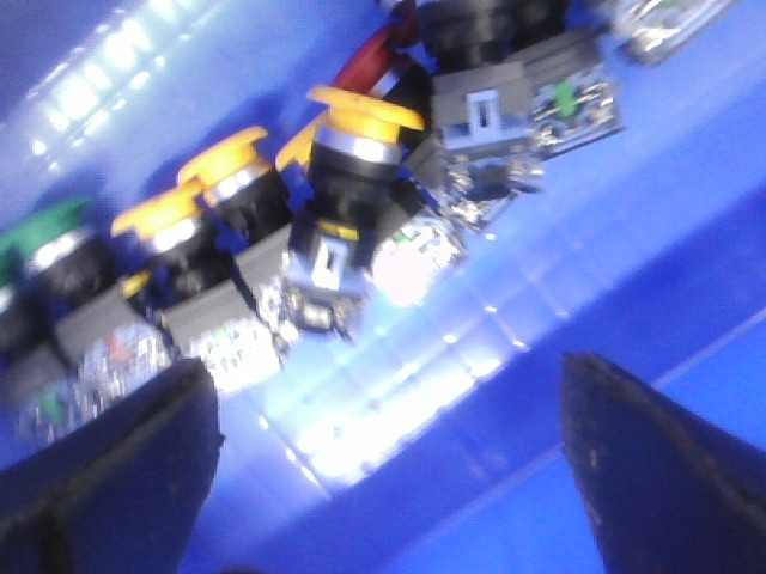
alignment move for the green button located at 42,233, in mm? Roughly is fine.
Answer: 123 mm to the left and 5 mm up, roughly.
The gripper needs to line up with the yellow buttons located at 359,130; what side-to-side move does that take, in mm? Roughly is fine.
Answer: Looks like 6 mm to the left.
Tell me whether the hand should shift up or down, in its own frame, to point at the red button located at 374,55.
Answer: For pointing at the red button located at 374,55, the required vertical shift in the gripper frame is up.
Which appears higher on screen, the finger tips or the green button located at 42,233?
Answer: In the camera image, the green button located at 42,233 appears higher than the finger tips.
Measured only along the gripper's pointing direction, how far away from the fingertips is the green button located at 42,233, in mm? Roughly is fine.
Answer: 112 mm or so.
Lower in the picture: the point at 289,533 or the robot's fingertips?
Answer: The point at 289,533 is lower in the picture.
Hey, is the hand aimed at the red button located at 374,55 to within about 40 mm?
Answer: No.
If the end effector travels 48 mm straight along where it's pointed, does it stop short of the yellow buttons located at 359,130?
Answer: Yes.
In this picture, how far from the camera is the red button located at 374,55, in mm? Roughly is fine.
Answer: Looks like 201 mm.
